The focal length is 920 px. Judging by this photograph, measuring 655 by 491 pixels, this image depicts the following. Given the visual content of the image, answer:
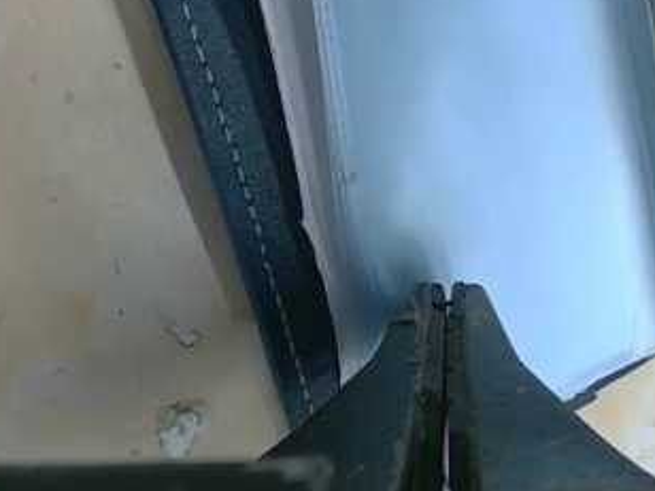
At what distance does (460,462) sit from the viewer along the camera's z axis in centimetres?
8.3

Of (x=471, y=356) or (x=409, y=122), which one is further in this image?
(x=409, y=122)

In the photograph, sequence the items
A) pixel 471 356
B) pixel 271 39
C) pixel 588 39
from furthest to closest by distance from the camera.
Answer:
1. pixel 588 39
2. pixel 271 39
3. pixel 471 356

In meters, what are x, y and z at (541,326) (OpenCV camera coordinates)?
(0.038, 0.014, 0.162)

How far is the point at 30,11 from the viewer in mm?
123

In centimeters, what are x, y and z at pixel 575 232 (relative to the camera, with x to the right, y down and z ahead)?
(4.4, -0.2, 16.1)

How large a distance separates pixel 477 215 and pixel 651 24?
0.050 m

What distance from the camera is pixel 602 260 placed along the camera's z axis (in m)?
0.165

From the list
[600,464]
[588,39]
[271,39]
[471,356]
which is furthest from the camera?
[588,39]

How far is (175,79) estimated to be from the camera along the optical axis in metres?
0.132

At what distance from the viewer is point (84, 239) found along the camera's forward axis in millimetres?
132

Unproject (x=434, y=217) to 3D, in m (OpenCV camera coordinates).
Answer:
(0.018, -0.005, 0.147)

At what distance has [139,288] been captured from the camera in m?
0.136

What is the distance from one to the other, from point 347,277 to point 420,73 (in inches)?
1.32

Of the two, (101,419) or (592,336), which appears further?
(592,336)

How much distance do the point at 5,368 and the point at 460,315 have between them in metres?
0.062

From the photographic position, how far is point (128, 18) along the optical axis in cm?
12.8

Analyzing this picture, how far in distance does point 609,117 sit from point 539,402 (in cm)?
8.1

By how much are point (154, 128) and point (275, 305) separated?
32mm

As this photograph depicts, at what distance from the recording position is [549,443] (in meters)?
0.083

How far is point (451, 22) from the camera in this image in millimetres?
141

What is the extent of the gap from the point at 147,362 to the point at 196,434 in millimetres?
14
